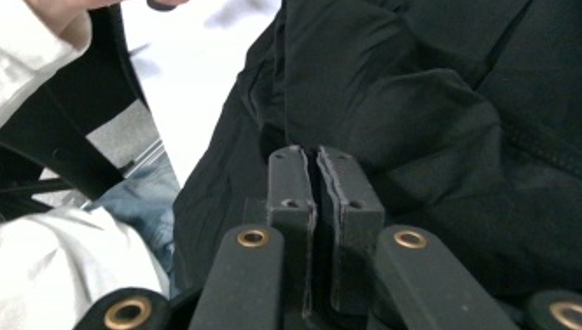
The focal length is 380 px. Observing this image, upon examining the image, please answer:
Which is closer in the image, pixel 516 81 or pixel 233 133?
pixel 516 81

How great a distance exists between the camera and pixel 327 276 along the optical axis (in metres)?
0.088

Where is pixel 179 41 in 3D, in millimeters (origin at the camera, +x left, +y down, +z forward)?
(104, -116, 343)

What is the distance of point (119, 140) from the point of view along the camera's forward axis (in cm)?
153.4

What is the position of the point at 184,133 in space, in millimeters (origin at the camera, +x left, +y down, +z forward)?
(78, -23, 273)

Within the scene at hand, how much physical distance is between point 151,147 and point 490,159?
1.402 meters

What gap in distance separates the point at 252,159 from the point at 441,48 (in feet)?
0.375

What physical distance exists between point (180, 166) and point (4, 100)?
0.158m

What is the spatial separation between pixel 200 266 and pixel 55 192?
4.776 ft

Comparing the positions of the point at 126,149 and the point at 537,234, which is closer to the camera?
the point at 537,234

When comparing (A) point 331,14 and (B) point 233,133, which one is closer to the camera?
(A) point 331,14

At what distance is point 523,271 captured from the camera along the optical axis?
118 mm

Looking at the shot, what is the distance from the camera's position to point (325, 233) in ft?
0.288

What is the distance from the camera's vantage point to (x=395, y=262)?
66 mm

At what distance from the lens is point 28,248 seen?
1.005ft

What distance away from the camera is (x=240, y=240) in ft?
0.235

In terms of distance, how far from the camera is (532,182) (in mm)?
139
